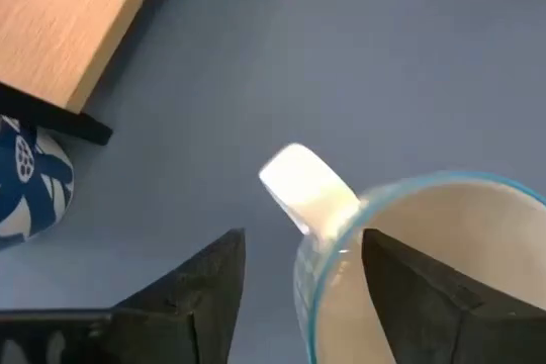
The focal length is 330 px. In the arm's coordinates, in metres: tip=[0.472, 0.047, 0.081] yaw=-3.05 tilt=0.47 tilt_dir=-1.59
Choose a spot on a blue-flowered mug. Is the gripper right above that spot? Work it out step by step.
Blue-flowered mug: pixel (10, 166)
Spot straight below the gripper: (285, 234)
Gap right in the image ≈ -0.116 m
Gap up in the image ≈ 0.030 m
Image right, in the arm's axes = (cos(yaw), sin(yaw)) = (cos(-3.05), sin(-3.05)) = (-0.996, -0.091)
Image up, in the arm's axes = (-sin(yaw), cos(yaw)) = (0.091, -0.996)
Move = gap right × image right + gap up × image up = -0.116 × (-0.996, -0.091) + 0.030 × (0.091, -0.996) = (0.118, -0.019) m
New position = tip + move = (0.472, 0.047) + (0.118, -0.019) = (0.590, 0.028) m
Distance to move = √(0.118² + (-0.019)²) = 0.120 m
Lined up (within 0.02 m)? 0.120 ≥ 0.02, so no
